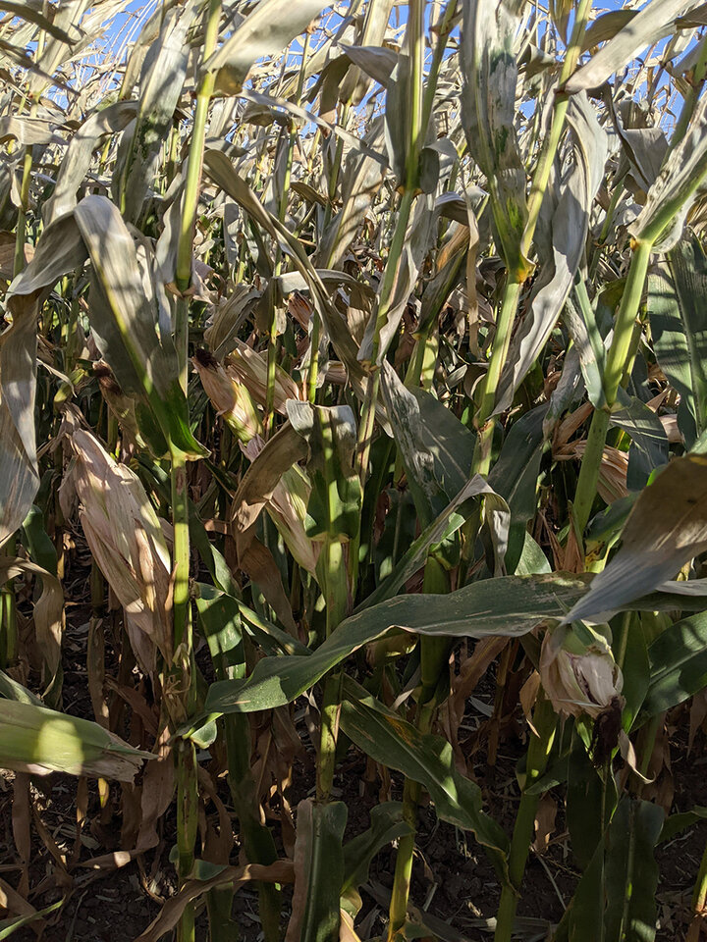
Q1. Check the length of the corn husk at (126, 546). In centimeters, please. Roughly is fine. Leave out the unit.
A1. 27

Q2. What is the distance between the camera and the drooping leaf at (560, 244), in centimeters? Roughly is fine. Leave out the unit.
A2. 117

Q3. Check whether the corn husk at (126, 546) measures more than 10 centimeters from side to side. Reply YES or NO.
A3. NO.

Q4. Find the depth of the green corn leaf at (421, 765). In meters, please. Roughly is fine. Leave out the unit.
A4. 1.22

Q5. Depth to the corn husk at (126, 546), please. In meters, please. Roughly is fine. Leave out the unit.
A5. 1.25

